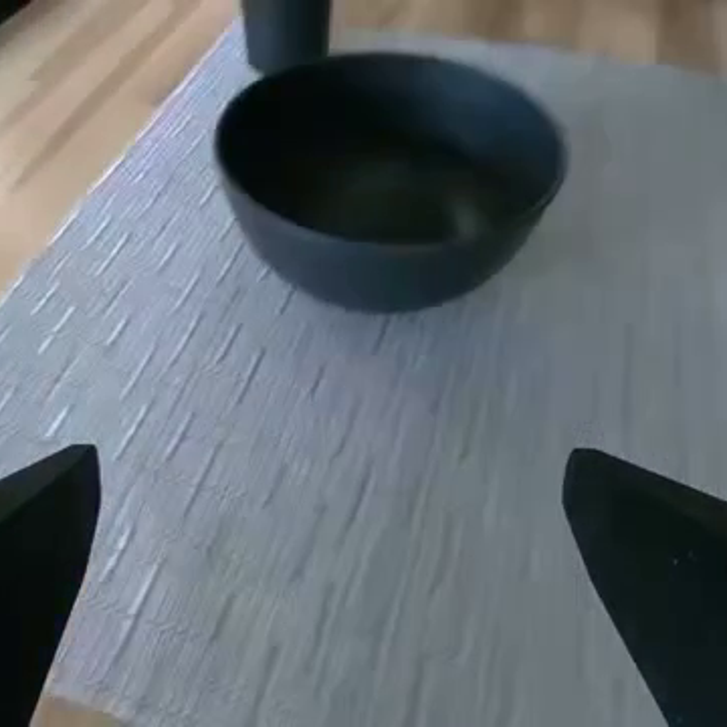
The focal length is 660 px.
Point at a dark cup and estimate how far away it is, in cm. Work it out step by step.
Position in the image: (295, 37)
Edges: (247, 37), (328, 37)
Span in the image = 328 - 247 = 81 px
Actual span ≈ 5.6 cm
Depth = focal length * actual span / span in the image = 660 * 5.6 / 81 = 45.6 cm
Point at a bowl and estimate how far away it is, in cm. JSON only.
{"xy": [390, 152], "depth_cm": 35.0}
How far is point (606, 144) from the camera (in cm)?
40.5
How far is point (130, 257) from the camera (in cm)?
35.1
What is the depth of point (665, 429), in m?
0.28
